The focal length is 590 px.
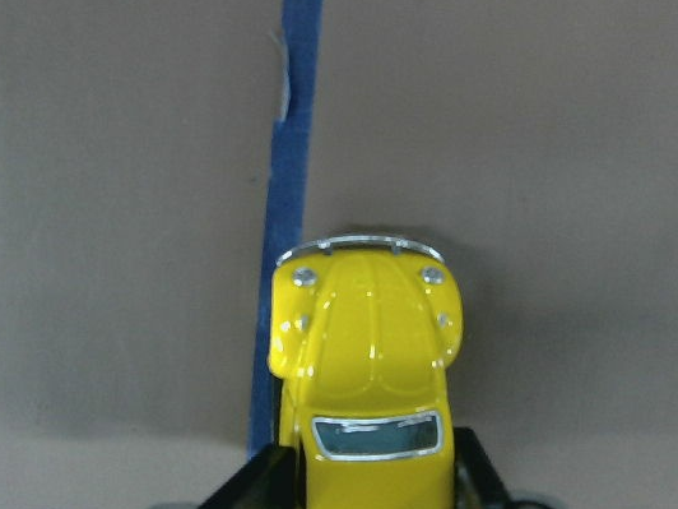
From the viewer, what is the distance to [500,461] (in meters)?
0.175

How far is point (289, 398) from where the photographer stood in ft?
0.449

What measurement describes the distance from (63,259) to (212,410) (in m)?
0.057

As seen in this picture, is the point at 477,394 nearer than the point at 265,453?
No

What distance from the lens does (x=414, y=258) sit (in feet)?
0.482

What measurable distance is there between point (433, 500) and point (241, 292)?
0.228 ft

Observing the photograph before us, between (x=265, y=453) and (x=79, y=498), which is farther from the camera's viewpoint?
(x=79, y=498)

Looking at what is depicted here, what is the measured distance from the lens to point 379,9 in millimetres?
148

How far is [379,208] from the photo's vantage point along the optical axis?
15.7 cm

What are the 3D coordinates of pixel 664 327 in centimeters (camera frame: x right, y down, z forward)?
(9.4, 2.1, 17.3)

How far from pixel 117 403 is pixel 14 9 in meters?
0.103

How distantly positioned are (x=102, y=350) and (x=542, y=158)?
0.128 meters

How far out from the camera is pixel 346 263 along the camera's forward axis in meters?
0.142

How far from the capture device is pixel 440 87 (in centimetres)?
15.3

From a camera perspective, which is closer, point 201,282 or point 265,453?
point 265,453

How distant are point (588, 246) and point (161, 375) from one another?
0.122 meters

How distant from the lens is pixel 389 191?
6.17 inches

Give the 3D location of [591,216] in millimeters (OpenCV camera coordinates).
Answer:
(69, -11, 164)

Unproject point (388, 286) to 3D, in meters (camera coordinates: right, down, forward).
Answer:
(0.012, 0.008, 0.140)

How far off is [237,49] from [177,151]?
30 millimetres

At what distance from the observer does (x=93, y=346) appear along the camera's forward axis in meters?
0.155
